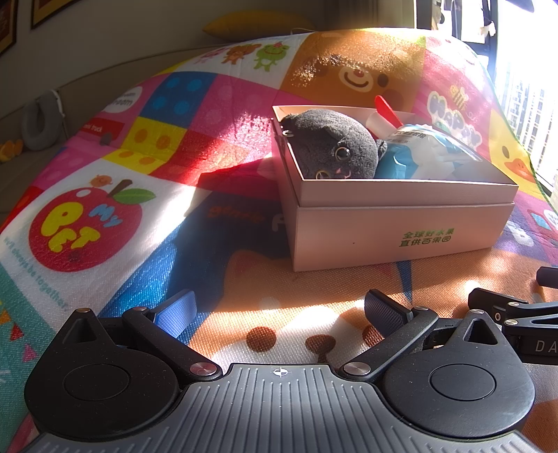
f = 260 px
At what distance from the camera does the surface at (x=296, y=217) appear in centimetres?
~14.9 cm.
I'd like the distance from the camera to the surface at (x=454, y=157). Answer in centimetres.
~17.5 cm.
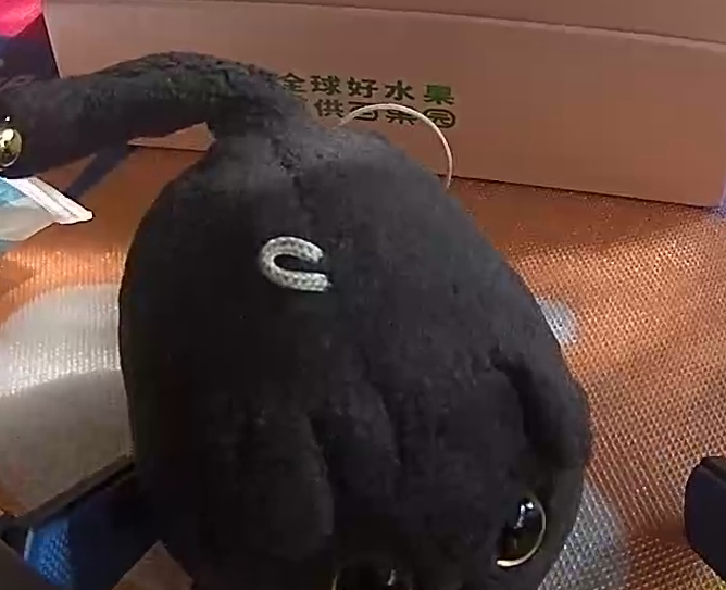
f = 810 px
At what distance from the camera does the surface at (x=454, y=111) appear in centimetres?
~21.0 cm.
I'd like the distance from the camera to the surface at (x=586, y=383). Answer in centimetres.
~17.3 cm.
